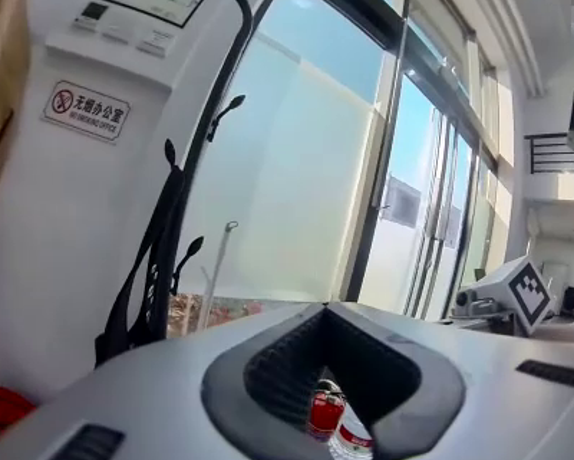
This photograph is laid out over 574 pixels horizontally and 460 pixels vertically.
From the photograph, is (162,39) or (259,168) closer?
(162,39)

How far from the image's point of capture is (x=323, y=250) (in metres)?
1.226

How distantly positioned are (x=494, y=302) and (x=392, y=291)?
5.007ft

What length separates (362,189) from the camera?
4.032 ft

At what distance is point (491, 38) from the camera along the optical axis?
1639mm

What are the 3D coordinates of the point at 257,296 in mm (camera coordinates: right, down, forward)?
(-152, 339, 1105)

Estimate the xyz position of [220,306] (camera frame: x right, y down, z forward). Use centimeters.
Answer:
(-32.9, 37.6, 105.4)

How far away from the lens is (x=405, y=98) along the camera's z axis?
1.286 m

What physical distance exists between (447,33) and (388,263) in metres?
2.880

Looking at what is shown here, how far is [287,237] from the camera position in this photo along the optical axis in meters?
1.119

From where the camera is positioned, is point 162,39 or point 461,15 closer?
point 162,39

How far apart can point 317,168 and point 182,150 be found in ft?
2.472

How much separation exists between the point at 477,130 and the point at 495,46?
216.9 cm

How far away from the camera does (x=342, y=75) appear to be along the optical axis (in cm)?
108.6

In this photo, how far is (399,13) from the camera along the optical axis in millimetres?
1041

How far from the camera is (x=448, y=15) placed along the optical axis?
1552mm

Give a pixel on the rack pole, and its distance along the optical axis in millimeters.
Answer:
[233, 51], 354 millimeters

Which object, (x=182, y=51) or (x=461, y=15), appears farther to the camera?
(x=461, y=15)
